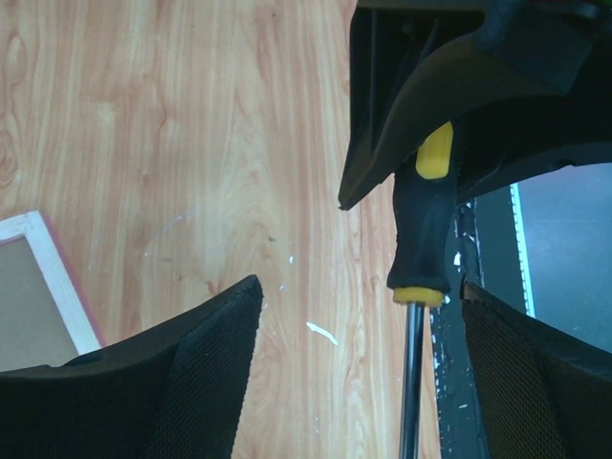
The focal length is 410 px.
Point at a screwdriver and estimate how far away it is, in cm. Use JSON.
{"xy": [425, 193], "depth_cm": 14.0}
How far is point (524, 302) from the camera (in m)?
0.452
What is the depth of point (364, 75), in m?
0.156
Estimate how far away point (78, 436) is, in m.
0.057
